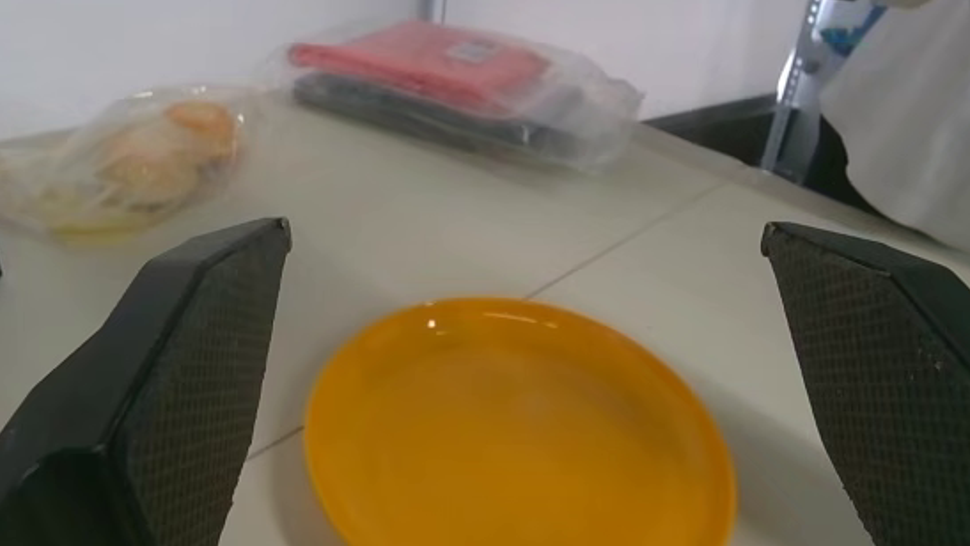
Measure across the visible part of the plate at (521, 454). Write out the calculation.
Real size ~ 19.3 cm
Edges: (307, 454), (727, 454)
Size in the image = 727 - 307 = 420 px
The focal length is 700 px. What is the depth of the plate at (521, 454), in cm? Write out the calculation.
Depth = focal length * real size / size in the image = 700 * 19.3 / 420 = 32.2 cm
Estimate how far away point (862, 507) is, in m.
0.078
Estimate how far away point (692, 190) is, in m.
0.664
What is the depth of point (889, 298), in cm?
7.3
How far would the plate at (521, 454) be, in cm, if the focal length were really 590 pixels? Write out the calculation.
Depth = focal length * real size / size in the image = 590 * 19.3 / 420 = 27.1 cm
